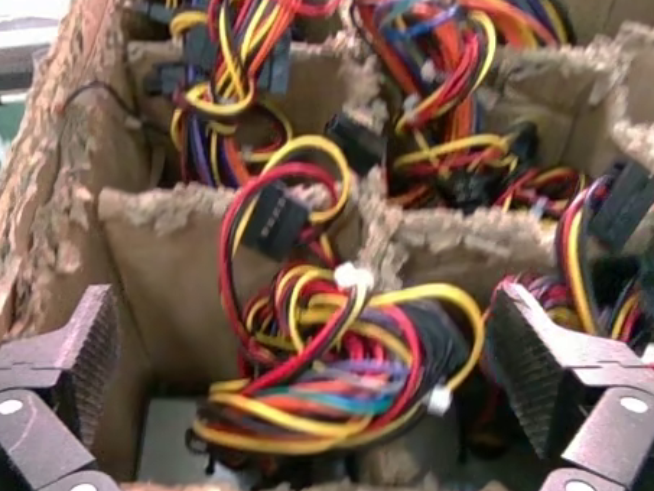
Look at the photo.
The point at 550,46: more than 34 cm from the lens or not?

no

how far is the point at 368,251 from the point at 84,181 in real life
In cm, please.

The distance is about 9.9 cm.

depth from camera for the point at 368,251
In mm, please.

I'd estimate 176 mm.

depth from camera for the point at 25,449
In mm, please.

I'd say 87 mm.

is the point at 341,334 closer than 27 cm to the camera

yes

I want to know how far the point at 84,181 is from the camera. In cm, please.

About 20.5 cm.

